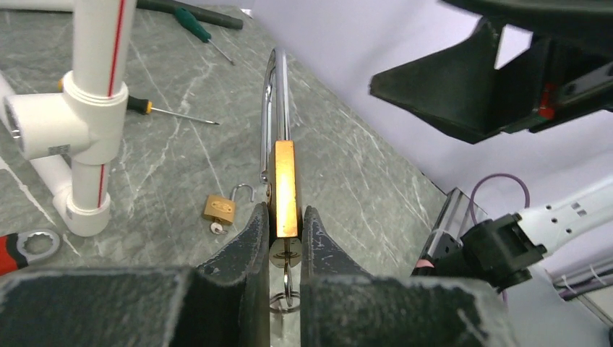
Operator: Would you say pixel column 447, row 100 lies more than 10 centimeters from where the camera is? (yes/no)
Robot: yes
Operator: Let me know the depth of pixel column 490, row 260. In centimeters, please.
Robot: I'd estimate 41.3 centimeters.
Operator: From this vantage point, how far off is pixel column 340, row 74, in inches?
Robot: 30.8 inches from the camera.
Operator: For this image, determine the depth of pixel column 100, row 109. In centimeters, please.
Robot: Depth: 18.5 centimeters.
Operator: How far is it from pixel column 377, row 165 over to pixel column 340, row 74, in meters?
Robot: 0.282 meters
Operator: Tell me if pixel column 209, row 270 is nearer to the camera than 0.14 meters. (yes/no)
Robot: yes
